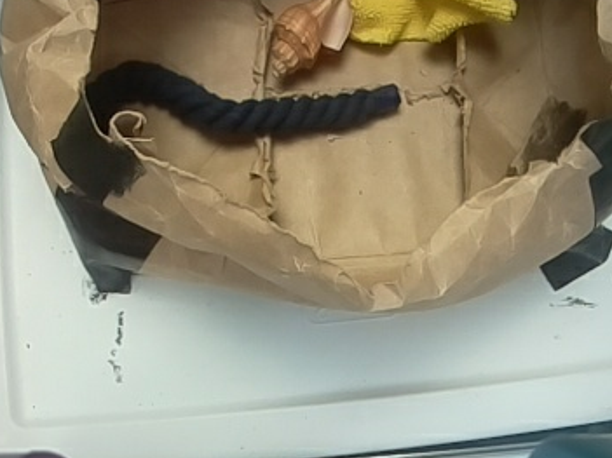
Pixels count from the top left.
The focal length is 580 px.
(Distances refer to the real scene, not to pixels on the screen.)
[request] Please compute the straight-line distance between pixel column 328, row 150 and pixel column 304, row 262.
[reply] 0.140 metres.
[request] Give me the range from the camera to pixel column 492, row 361.
[reply] 0.282 metres.
[request] How far are pixel column 285, row 44 and the white plastic board seen at column 328, row 359 from each other?
[reply] 0.158 metres.
